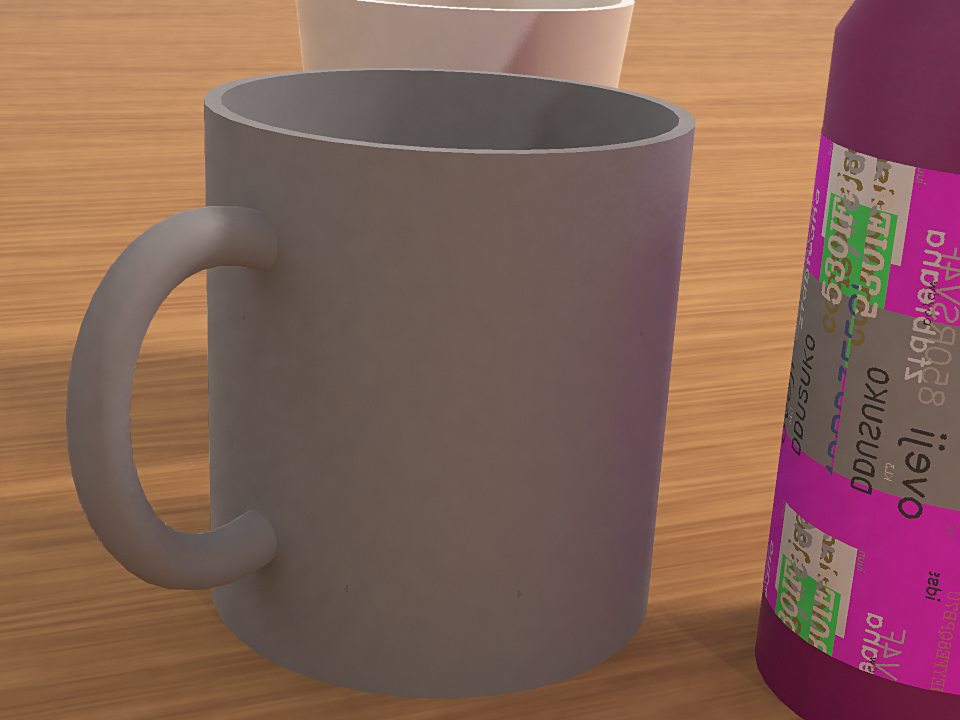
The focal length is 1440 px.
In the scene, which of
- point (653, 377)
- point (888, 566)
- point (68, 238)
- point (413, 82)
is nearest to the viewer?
point (888, 566)

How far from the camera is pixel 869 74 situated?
22.4cm

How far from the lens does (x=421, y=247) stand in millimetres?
229

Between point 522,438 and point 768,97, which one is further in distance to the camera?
point 768,97

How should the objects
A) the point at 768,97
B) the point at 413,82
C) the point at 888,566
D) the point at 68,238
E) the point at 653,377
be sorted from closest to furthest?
the point at 888,566, the point at 653,377, the point at 413,82, the point at 68,238, the point at 768,97

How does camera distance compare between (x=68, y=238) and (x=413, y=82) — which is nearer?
(x=413, y=82)

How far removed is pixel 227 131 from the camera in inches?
9.57

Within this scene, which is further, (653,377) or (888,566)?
(653,377)

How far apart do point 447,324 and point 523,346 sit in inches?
0.53

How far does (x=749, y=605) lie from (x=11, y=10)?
1.064m

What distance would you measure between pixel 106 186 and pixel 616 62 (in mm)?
329

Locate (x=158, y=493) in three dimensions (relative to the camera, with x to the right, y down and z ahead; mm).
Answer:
(-74, 31, 332)

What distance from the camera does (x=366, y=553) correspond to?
24.9 cm

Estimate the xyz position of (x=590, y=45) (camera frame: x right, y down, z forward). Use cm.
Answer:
(2.6, -7.4, 33.8)

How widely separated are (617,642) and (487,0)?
0.658ft

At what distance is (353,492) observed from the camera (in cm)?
24.6

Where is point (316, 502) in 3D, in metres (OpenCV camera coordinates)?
(-0.028, 0.025, 0.250)

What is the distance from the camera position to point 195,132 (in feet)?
2.432

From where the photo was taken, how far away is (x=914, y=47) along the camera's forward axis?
216 millimetres

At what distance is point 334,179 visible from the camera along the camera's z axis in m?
0.229

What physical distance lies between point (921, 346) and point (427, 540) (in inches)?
3.45

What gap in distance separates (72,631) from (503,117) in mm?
137

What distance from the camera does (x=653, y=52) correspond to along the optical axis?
1.146 m
